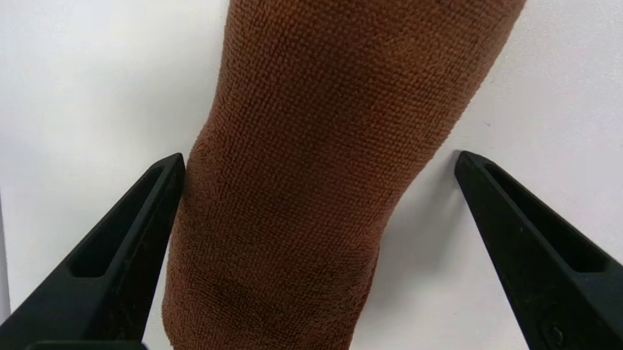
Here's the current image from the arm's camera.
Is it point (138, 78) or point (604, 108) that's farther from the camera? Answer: Point (138, 78).
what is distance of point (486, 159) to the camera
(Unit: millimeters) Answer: 122 millimetres.
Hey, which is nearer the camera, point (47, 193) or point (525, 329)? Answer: Point (525, 329).
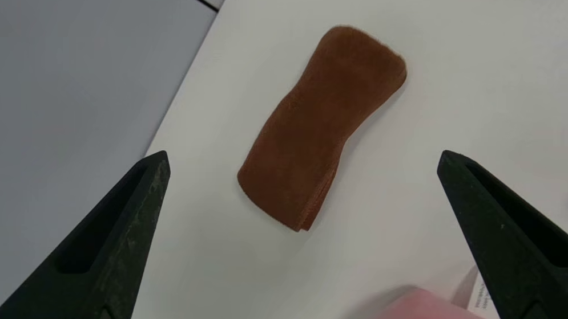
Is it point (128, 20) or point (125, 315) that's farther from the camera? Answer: Point (128, 20).
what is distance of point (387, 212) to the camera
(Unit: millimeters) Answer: 312 millimetres.
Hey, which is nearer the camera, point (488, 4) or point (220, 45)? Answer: Point (488, 4).
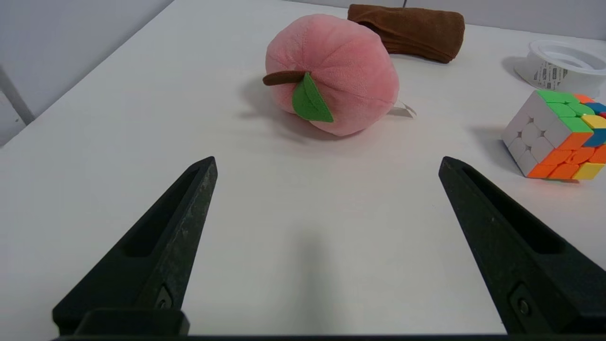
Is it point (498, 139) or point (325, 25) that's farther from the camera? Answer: Point (498, 139).
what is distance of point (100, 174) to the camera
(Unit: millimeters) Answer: 227 millimetres.
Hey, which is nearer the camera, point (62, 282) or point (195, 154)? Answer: Point (62, 282).
